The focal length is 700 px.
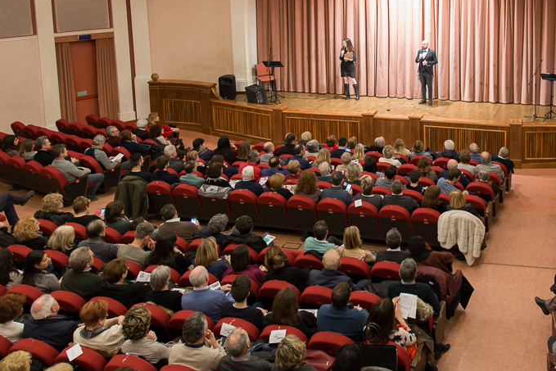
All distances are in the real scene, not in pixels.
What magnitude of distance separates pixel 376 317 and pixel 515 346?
197cm

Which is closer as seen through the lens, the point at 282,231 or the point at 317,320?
the point at 317,320

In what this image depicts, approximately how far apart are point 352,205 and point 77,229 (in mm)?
3054

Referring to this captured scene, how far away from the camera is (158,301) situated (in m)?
5.62

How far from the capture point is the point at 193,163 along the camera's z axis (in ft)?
31.2

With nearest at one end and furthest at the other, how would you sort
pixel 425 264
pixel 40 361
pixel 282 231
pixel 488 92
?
1. pixel 40 361
2. pixel 425 264
3. pixel 282 231
4. pixel 488 92

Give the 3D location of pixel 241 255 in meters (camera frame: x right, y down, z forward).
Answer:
(-0.31, 0.59, 5.99)

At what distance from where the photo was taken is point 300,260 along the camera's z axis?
6.37 m

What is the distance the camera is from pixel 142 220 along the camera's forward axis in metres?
7.49

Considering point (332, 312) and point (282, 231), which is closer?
point (332, 312)

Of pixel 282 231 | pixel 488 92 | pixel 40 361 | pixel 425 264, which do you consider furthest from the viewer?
pixel 488 92

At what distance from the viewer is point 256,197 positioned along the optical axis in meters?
8.73

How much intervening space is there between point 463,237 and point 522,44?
295 inches

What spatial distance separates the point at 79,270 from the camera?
5.91 meters

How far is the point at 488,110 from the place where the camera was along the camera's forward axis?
44.6 ft

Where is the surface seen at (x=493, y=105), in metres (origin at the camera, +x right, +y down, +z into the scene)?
(4.37, -1.63, 14.07)

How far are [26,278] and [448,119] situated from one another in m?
7.99

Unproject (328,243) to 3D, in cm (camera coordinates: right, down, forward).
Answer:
(48, 55, 664)

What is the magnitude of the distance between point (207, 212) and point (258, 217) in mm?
750

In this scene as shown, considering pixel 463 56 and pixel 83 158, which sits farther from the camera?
pixel 463 56

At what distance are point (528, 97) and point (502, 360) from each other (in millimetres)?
9108

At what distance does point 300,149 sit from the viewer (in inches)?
417

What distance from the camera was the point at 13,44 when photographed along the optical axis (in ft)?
45.5
